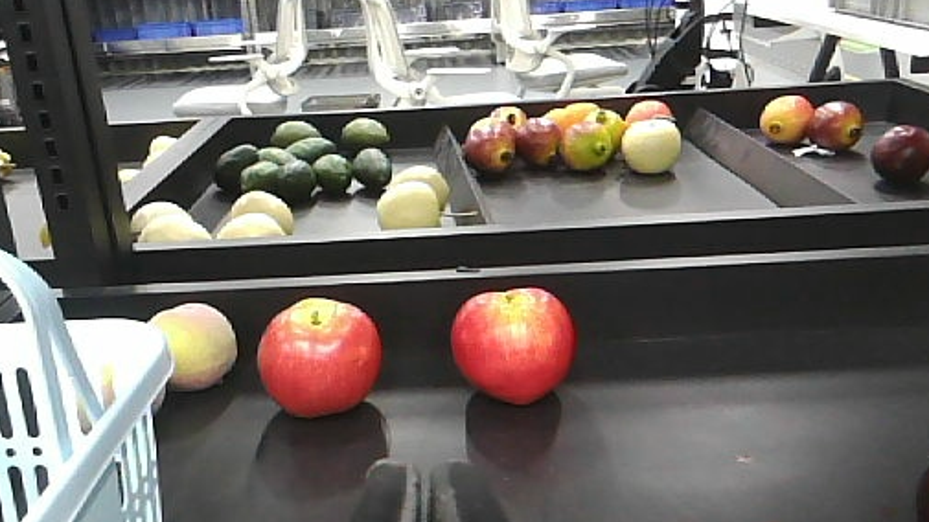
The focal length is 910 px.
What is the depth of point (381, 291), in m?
0.806
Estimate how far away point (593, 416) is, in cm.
70.1
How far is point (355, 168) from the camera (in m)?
1.324
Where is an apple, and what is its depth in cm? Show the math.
Position in the image: (319, 357)
Edges: (258, 357), (381, 357)
Size in pixels = 381 - 258 = 123 px
Physical size: about 9.6 cm
Depth = focal length * physical size / size in pixels = 910 * 9.6 / 123 = 71.0 cm
